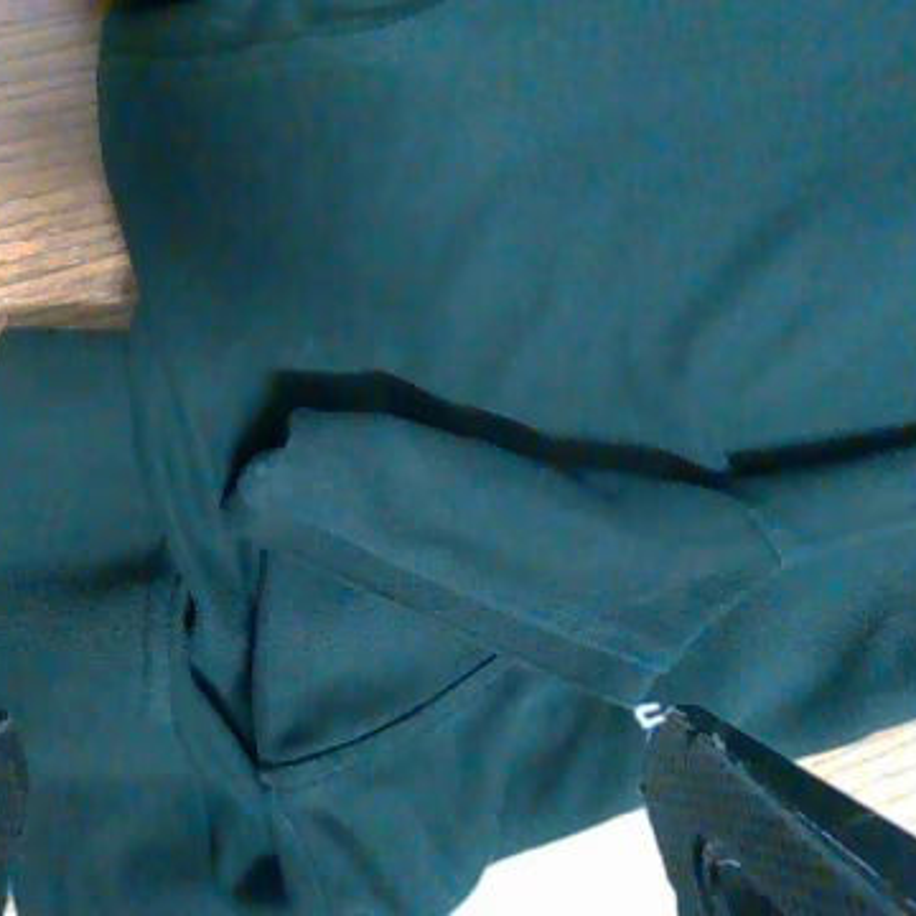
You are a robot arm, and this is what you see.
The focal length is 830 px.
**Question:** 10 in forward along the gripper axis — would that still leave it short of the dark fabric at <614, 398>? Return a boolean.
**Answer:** False

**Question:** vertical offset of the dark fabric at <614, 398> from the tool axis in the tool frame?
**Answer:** Down 1.4 in

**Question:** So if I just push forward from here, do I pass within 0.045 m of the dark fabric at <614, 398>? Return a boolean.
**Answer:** False

